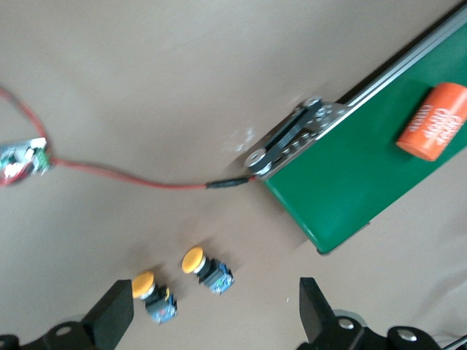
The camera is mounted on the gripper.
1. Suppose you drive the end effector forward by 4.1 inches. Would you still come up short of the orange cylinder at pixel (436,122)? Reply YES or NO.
YES.
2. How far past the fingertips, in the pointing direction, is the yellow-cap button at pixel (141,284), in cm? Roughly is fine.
~23 centimetres.
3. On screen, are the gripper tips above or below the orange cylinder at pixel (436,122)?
Below.
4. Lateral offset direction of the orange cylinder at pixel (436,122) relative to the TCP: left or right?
Right.
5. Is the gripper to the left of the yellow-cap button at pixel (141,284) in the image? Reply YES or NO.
NO.
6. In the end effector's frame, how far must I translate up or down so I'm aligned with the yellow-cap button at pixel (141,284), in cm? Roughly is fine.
Down: 11 centimetres.
